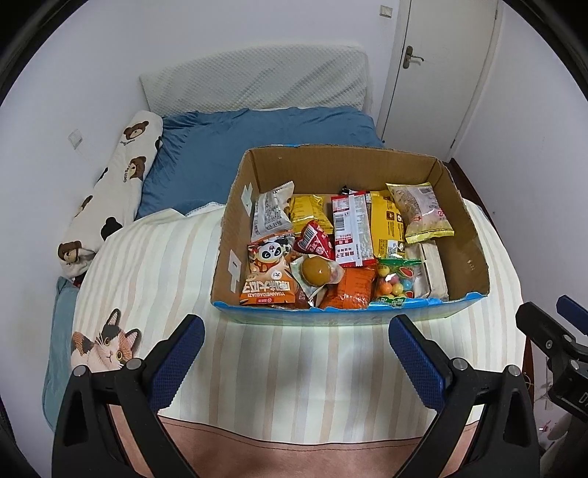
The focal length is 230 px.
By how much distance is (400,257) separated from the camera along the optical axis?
1.009 ft

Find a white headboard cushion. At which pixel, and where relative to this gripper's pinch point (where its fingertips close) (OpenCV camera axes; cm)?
(257, 81), offset (-25.6, -111.2, 101.0)

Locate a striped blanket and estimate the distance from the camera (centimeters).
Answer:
(294, 367), 27.3 centimeters

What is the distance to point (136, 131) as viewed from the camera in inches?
36.88

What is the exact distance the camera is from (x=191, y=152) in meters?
1.060

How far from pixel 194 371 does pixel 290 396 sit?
142 millimetres

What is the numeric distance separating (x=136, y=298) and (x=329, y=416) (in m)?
0.353

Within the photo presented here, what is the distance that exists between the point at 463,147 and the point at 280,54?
1.784 m

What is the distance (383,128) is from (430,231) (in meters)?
1.659

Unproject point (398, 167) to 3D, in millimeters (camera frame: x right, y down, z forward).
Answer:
(177, -141, 347)

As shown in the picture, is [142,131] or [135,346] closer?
[135,346]

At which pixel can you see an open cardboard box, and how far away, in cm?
[460,206], 27.6 cm

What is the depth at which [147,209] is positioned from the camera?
34.12 inches

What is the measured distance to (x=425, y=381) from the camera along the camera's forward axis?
0.219 feet

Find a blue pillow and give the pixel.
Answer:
(257, 143)

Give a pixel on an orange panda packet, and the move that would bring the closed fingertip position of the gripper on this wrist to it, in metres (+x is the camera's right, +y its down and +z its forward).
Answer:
[270,272], offset (-0.035, -0.003, 0.163)

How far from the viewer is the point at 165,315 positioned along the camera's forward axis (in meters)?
0.299

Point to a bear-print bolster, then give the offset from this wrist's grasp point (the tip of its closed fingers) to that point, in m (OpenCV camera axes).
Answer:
(110,194), offset (-0.891, -0.291, 0.644)

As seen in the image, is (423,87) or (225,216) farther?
(423,87)

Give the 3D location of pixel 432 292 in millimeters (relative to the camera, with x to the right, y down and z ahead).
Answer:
(194, 63, 276)

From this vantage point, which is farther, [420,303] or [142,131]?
[142,131]

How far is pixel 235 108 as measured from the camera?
50.47 inches

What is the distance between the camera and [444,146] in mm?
1647
